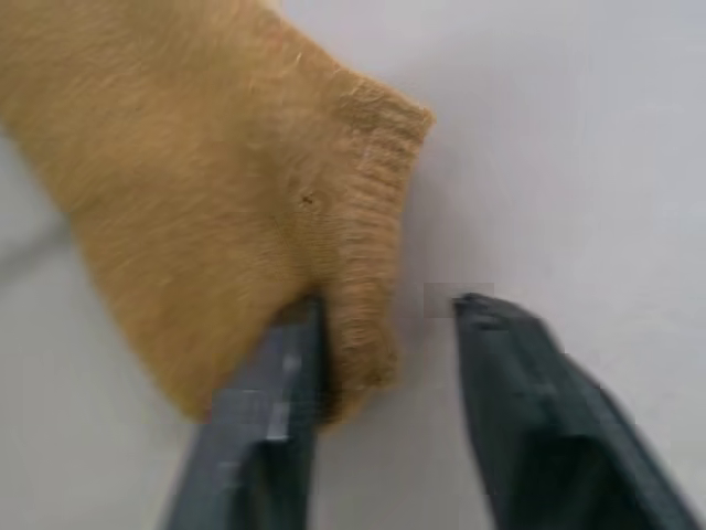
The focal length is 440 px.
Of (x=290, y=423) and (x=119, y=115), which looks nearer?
(x=290, y=423)

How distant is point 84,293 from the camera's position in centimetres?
10.2

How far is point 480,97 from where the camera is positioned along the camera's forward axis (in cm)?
12.4

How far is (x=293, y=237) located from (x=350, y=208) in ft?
0.047

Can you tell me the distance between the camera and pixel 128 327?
97 mm

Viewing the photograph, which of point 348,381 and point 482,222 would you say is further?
point 482,222

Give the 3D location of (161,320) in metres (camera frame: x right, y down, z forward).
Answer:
(-0.041, 0.013, 0.096)

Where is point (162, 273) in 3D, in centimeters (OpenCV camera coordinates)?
(-4.2, 0.2, 9.8)

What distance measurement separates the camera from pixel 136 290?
0.320ft

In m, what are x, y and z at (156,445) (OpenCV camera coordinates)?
(-0.041, 0.039, 0.093)

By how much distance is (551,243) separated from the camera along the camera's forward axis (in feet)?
0.368

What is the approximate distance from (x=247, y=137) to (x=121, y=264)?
1.62 inches

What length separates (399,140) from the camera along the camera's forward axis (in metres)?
0.097

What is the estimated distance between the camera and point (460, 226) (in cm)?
11.0

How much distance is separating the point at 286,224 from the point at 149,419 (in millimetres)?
52

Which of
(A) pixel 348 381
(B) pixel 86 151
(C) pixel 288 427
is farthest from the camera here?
(B) pixel 86 151

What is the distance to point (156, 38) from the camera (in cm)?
11.0

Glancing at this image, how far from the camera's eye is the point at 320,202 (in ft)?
0.307

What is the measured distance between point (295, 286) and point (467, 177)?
5.6 centimetres

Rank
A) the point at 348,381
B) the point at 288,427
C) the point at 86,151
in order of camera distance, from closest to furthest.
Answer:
1. the point at 288,427
2. the point at 348,381
3. the point at 86,151

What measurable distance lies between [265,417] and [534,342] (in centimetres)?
4.5

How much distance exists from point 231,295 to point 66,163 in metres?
0.055

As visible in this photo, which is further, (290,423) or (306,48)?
(306,48)
